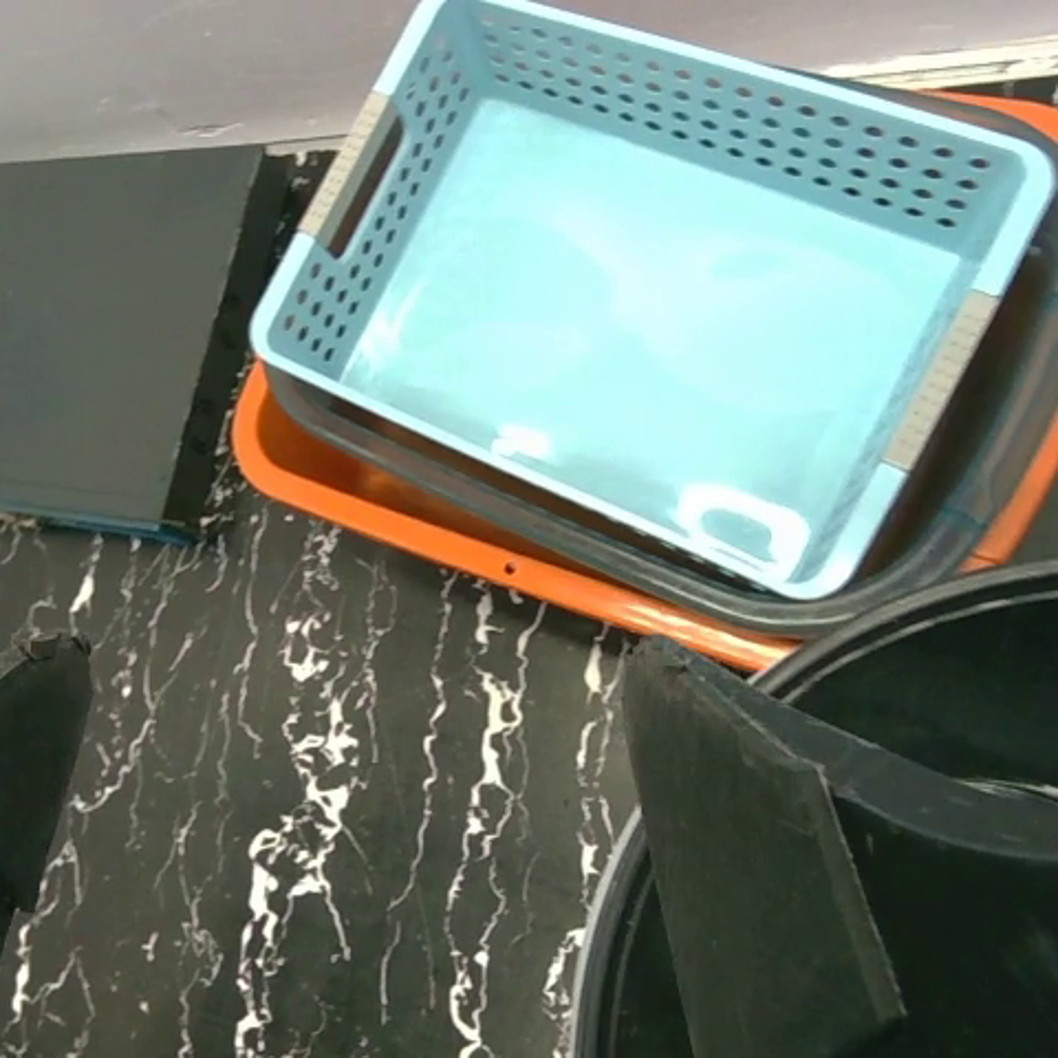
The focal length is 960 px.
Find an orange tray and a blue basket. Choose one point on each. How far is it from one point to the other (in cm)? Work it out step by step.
Orange tray: pixel (296, 468), depth ≈ 55.0 cm
Blue basket: pixel (653, 258), depth ≈ 50.5 cm
Gap across the image ≈ 22.2 cm
Depth gap = 55.0 − 50.5 = 4.5 cm
Straight-line distance = √(gap across the image² + depth gap²) = √(22.2² + 4.5²) = 22.7 cm
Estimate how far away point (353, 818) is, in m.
0.57
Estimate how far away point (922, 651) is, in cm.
24.2
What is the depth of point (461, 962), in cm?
52.0
